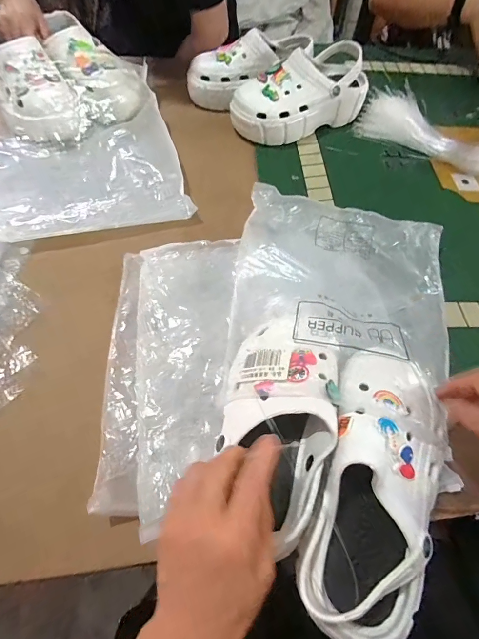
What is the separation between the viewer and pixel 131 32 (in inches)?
32.97

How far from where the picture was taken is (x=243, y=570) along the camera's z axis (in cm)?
20.6

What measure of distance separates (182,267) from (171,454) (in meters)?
0.241

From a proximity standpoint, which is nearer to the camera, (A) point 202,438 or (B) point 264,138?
(A) point 202,438

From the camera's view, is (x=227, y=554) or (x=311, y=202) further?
(x=311, y=202)

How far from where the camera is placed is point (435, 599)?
0.553m

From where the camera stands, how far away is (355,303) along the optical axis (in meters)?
0.463

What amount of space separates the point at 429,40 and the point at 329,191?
709 mm

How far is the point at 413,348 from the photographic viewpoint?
0.427m

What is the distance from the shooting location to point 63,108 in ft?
1.886

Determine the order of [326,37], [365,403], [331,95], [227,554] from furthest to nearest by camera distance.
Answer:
1. [326,37]
2. [331,95]
3. [365,403]
4. [227,554]

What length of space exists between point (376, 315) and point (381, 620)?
1.000 feet

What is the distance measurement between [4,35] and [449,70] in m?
0.942

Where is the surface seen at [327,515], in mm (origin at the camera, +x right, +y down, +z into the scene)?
(72, 162, 290)

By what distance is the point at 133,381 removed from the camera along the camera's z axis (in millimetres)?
408

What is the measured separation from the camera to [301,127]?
2.114 ft

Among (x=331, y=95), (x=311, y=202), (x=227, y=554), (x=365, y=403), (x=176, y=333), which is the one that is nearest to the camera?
(x=227, y=554)

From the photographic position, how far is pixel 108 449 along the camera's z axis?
36.6 cm

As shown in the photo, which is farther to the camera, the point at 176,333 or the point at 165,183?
the point at 165,183

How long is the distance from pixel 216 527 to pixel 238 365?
0.179 m

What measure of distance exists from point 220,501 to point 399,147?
0.690 m

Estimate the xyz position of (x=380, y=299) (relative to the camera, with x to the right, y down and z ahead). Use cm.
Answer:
(18.6, -2.6, 46.4)

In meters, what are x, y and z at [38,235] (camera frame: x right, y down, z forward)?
(-0.280, -0.117, 0.489)
